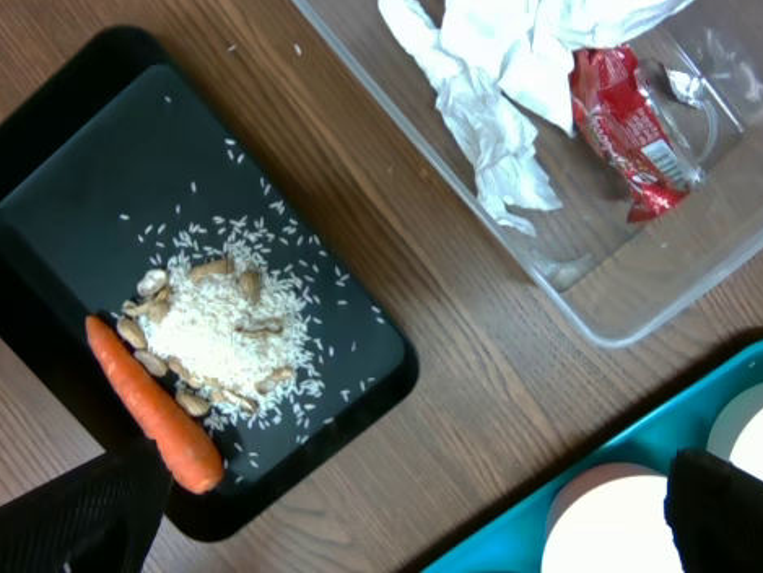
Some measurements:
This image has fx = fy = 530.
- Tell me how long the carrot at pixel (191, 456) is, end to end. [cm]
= 13.0
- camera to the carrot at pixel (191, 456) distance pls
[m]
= 0.326
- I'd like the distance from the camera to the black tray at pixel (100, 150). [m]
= 0.331
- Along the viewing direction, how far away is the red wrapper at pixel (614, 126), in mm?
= 309
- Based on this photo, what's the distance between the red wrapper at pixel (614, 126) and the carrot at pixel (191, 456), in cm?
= 32.5
